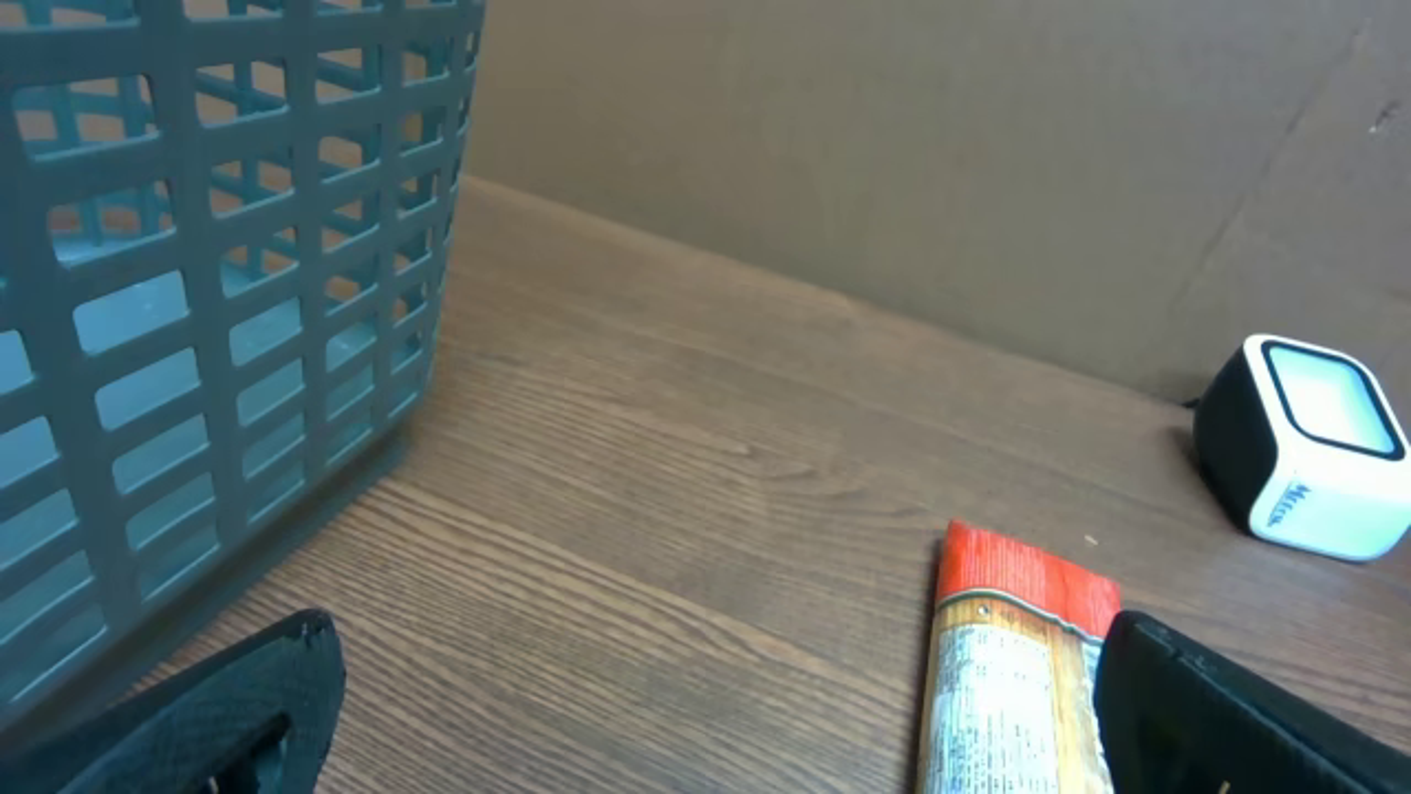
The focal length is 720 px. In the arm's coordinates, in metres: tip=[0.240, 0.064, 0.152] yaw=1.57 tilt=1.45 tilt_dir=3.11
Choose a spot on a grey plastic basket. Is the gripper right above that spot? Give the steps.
Grey plastic basket: at (232, 133)
Where the gripper would land: below the picture
Error right in the picture ≈ -0.120 m
Error up in the picture ≈ 0.116 m
Picture right, in the arm's axes = (cos(yaw), sin(yaw)) = (cos(1.57), sin(1.57)) = (0.001, 1.000)
Picture up, in the arm's axes = (-sin(yaw), cos(yaw)) = (-1.000, 0.001)
Move = error right * picture right + error up * picture up = -0.120 * (0.001, 1.000) + 0.116 * (-1.000, 0.001) = (-0.116, -0.120) m
Goal = tip + move = (0.240, 0.064) + (-0.116, -0.120) = (0.124, -0.056) m
Length of the move = sqrt((-0.116)^2 + (-0.120)^2) = 0.167 m
Lined up (within 0.02 m)? 0.167 >= 0.02, so no
